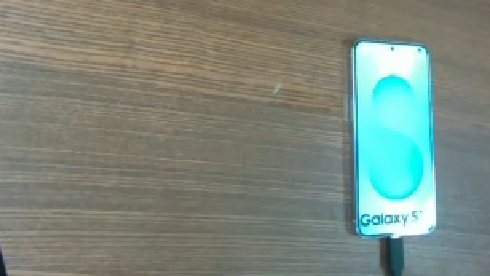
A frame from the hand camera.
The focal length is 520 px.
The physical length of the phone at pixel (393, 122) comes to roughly 14.6 cm.
